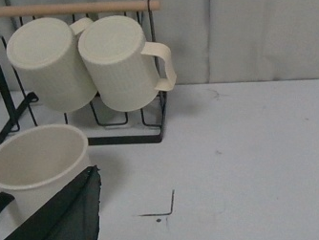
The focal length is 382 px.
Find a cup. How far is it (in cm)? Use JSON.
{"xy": [37, 165], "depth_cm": 42.4}
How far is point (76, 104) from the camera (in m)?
0.479
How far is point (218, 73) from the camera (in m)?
0.636
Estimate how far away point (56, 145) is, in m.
0.423
